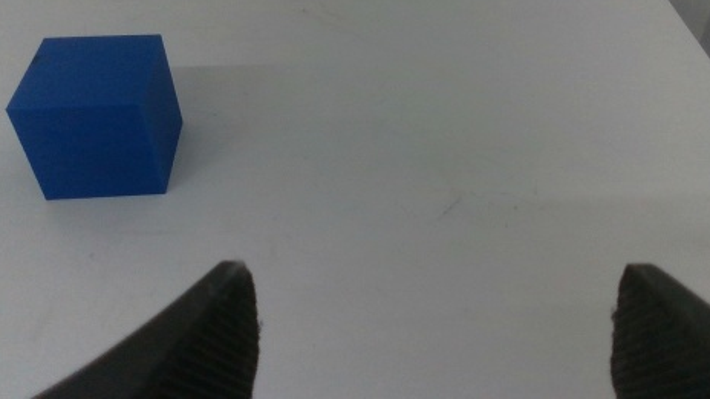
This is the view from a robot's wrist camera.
how far is the hand from the blue cube at the finger tips
A rough figure will do. roughly 20 cm
